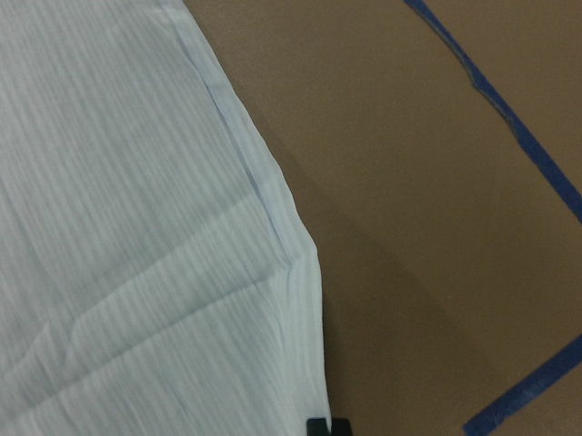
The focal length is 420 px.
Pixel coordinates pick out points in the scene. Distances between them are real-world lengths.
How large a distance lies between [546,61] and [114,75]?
0.248 meters

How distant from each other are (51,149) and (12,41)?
2.85 inches

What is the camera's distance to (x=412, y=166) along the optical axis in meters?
0.229

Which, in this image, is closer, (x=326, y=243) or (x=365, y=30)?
(x=326, y=243)

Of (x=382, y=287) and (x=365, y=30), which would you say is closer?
(x=382, y=287)

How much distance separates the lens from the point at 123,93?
0.233m

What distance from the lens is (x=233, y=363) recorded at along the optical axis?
8.04 inches

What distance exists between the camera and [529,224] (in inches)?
8.78

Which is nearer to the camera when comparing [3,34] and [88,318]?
[88,318]

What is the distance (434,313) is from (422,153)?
8.6 cm

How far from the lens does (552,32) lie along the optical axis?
24.8 cm

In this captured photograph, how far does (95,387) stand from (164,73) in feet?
0.550

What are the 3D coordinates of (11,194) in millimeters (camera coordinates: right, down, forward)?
(-148, -11, 220)

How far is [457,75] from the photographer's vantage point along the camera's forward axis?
0.791 ft

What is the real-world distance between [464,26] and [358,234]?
0.142 meters

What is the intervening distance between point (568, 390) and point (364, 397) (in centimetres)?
10.1

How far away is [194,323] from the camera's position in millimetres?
208

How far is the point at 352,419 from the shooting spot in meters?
0.201

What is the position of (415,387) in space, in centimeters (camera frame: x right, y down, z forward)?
(6.0, 8.3, 20.5)

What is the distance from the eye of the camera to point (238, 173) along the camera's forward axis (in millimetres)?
223

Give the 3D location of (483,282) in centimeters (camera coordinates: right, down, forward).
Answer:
(9.8, 3.4, 21.6)
